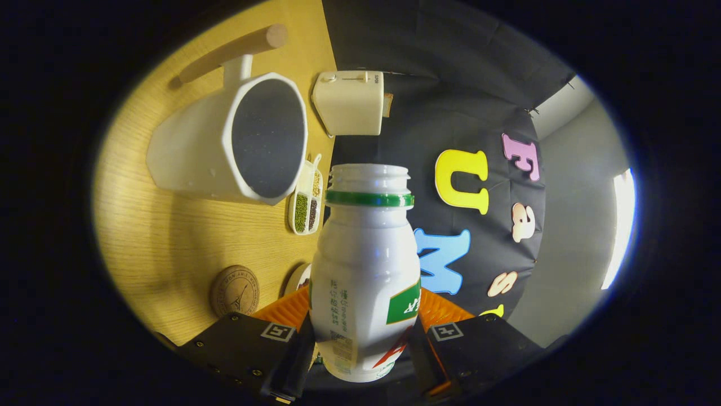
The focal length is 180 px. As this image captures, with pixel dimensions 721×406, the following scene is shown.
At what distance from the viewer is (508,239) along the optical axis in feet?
2.13

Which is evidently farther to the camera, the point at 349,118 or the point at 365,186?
the point at 349,118

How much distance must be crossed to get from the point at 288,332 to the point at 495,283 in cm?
95.6

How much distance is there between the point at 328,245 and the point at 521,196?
96.0 cm

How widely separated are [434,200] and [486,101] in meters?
0.71

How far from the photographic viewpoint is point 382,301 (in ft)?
0.22

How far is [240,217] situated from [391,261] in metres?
0.18

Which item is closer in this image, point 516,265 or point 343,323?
point 343,323

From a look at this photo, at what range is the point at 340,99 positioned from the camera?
29.6 cm

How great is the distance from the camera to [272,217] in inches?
9.43

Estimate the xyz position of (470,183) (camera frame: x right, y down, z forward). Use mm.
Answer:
(429, -125, 655)

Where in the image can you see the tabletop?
[163,242]

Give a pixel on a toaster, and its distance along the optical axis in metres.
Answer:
[350, 102], 0.306 metres

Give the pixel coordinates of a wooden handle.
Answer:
[233, 50]

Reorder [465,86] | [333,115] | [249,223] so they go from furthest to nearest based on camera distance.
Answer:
[465,86]
[333,115]
[249,223]

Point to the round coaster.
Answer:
[235, 290]

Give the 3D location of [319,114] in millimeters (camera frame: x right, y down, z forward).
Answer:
(-96, -239, 342)

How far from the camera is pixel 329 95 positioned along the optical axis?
0.29 meters

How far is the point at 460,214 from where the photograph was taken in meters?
0.66

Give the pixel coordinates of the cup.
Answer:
(230, 141)

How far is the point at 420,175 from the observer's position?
2.176 ft

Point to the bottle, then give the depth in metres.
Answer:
(364, 265), 0.069 metres

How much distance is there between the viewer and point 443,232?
664mm
